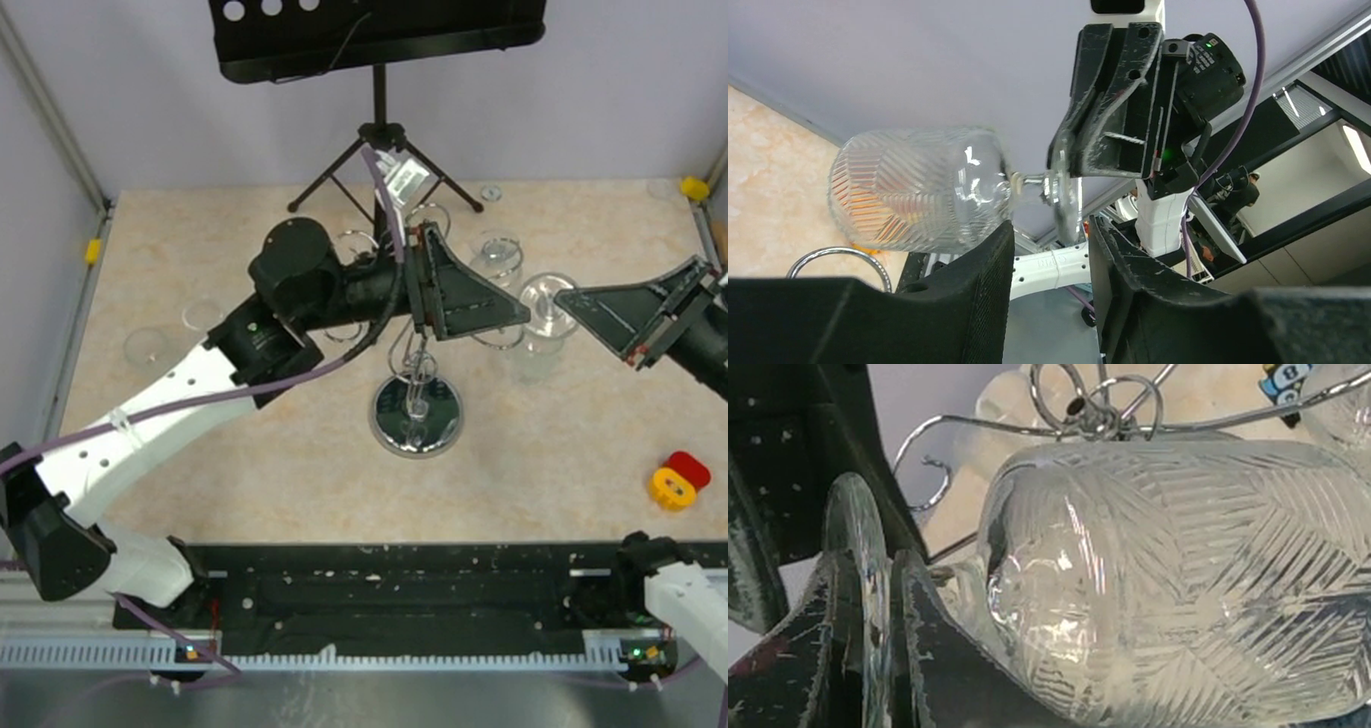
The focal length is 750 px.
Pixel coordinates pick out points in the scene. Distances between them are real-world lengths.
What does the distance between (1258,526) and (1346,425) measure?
0.13 metres

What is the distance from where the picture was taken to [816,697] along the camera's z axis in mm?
76

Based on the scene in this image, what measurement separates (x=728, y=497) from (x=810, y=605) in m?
0.09

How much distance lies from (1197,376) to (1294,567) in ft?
2.10

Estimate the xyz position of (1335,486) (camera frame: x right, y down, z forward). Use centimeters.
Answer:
(6.2, -1.4, 17.9)

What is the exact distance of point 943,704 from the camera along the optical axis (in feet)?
0.25

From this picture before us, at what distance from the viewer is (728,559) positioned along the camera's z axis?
180 mm

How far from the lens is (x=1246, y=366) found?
745 millimetres

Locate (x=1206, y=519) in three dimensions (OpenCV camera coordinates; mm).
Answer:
(33, -6, 171)

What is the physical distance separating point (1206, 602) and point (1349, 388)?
0.13 meters

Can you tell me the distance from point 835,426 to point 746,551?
0.05 metres

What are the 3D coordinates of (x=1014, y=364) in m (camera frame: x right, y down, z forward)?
(-0.051, -0.258, 1.054)

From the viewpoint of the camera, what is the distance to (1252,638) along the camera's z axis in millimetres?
169

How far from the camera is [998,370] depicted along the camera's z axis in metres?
1.04

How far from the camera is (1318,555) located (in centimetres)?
17.3

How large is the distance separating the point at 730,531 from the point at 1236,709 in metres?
0.12

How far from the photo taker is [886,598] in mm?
112

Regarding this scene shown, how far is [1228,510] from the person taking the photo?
0.565 feet
